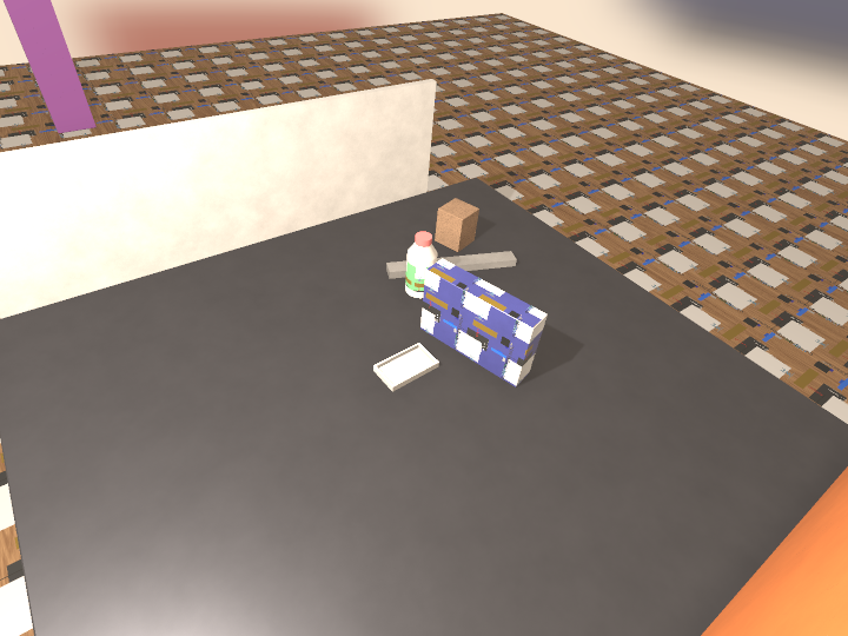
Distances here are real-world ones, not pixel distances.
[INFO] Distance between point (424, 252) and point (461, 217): 17.4 centimeters
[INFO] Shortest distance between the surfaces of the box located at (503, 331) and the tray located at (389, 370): 3.7 centimeters
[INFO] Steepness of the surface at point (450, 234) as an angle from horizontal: 90 degrees
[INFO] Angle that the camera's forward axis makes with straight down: 47 degrees
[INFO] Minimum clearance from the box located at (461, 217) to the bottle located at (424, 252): 12.3 centimeters
